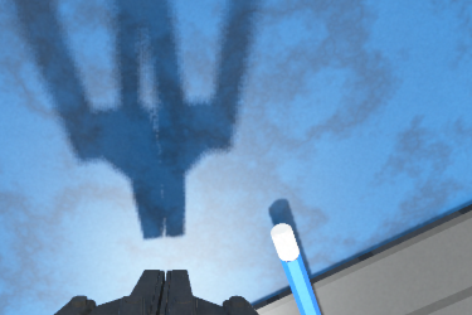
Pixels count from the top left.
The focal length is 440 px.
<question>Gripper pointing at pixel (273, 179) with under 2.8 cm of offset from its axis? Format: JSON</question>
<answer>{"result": false}</answer>
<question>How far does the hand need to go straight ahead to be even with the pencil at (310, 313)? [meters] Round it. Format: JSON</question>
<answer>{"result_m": 0.02}</answer>
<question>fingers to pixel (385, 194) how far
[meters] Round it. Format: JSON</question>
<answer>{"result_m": 0.09}</answer>
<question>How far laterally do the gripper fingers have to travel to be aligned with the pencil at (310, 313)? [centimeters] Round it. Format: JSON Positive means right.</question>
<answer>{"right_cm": 6}</answer>
